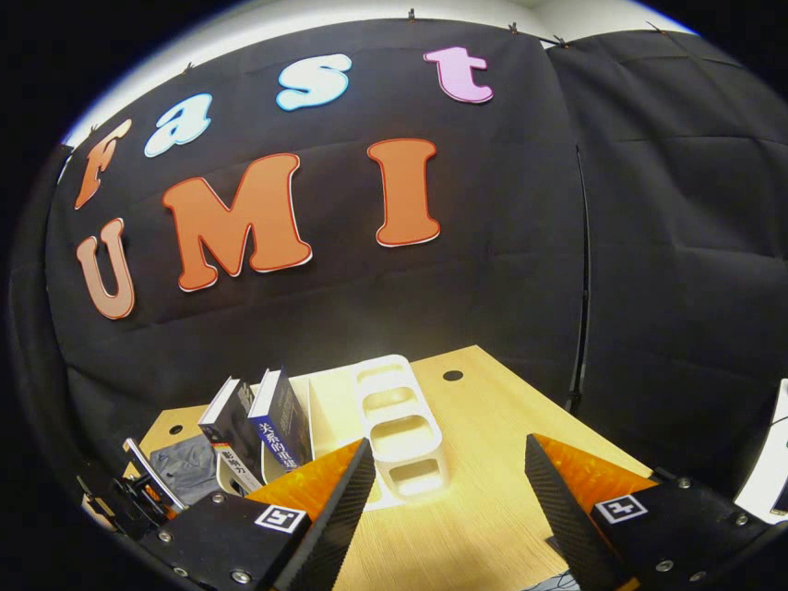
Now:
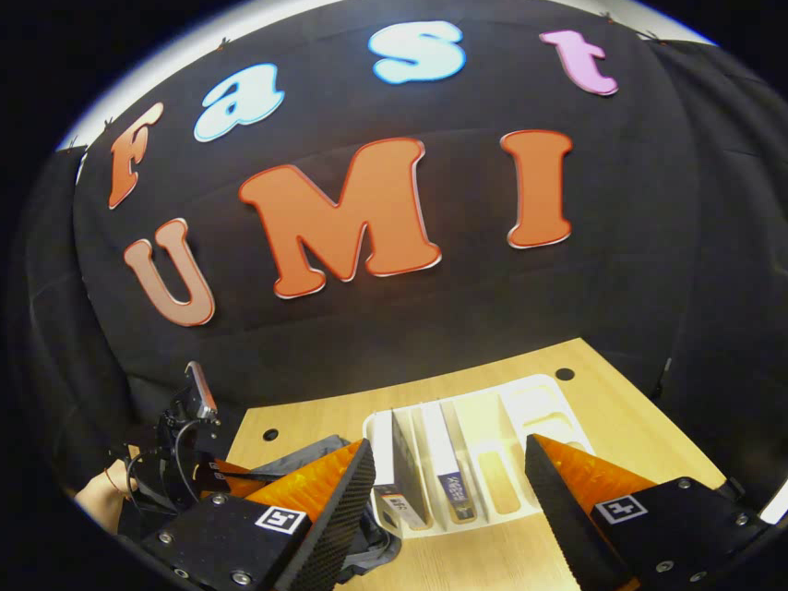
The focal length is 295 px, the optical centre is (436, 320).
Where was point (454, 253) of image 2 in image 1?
[329, 251]
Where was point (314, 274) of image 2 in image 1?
[209, 270]
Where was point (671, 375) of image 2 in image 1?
[586, 381]
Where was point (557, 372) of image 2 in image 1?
[445, 374]
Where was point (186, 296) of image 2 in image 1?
[115, 290]
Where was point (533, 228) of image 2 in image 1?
[400, 228]
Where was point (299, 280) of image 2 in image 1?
[197, 275]
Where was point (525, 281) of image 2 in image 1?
[397, 278]
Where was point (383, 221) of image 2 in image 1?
[263, 223]
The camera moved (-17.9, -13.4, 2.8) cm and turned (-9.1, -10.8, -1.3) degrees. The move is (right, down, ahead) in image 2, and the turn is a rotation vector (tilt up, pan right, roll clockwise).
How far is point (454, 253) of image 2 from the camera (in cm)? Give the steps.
Match in image 1: (329, 251)
Lens distortion: too large to triangulate
Depth ≈ 64.7 cm
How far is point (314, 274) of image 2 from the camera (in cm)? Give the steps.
Match in image 1: (209, 270)
Lens distortion: too large to triangulate
Depth ≈ 61.7 cm
